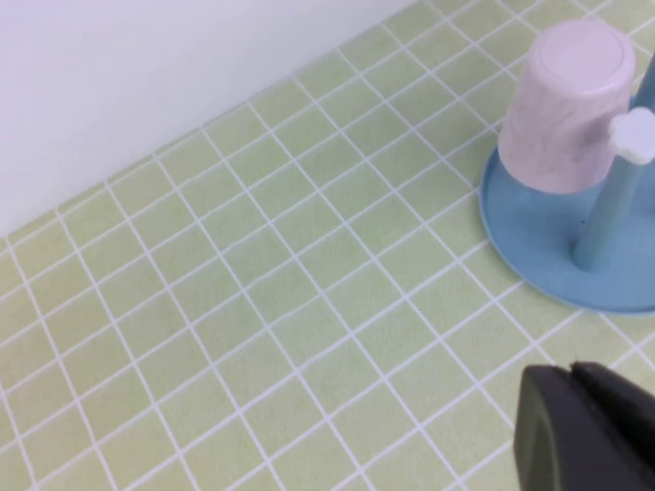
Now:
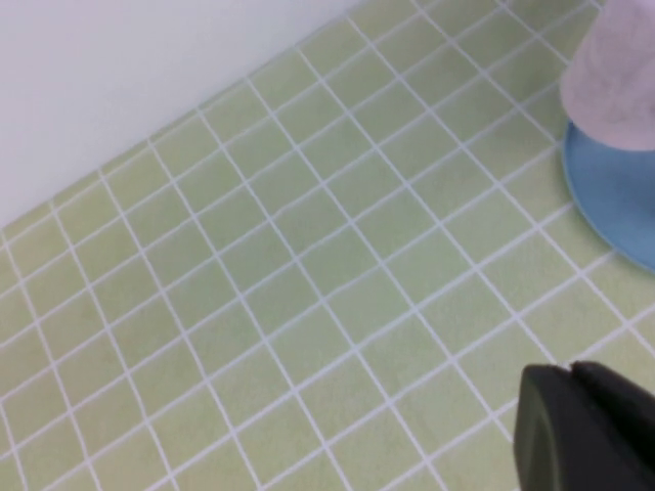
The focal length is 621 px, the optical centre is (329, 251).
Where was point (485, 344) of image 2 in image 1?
[413, 364]
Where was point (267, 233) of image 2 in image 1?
[217, 267]
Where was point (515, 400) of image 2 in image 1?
[439, 412]
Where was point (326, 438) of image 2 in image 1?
[269, 454]
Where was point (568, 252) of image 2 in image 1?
[484, 282]
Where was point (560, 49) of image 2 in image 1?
[477, 110]
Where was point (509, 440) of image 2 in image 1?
[435, 447]
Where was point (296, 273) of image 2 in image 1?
[243, 303]
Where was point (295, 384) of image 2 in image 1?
[240, 405]
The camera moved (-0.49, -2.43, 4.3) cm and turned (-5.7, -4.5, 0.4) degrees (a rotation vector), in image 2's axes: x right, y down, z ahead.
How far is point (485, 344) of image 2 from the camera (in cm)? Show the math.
In image 1: (413, 364)
Lens distortion: small
With the camera's turn undone = (413, 364) rotated by (5.7, 4.5, -0.4) degrees = (462, 301)
Shift in y = 301 - 344 = -43 px
Pixels from centre = 301 - 251 = 50 px
Depth = (focal length * move down - pixels from centre * move ahead) / shift = (621 * (-2.43) - 50 * 4.3) / (-43) = (-1509.03 - 215) / (-43) = -1724.03 / (-43) = 40.1 cm
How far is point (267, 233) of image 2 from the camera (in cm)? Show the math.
In image 1: (217, 267)
Lens distortion: small
With the camera's turn undone = (217, 267) rotated by (5.7, 4.5, -0.4) degrees = (266, 206)
Shift in y = 206 - 233 = -27 px
Pixels from centre = 206 - 251 = -45 px
Depth = (focal length * move down - pixels from centre * move ahead) / shift = (621 * (-2.43) - (-45) * 4.3) / (-27) = (-1509.03 - (-193.5)) / (-27) = -1315.53 / (-27) = 48.7 cm
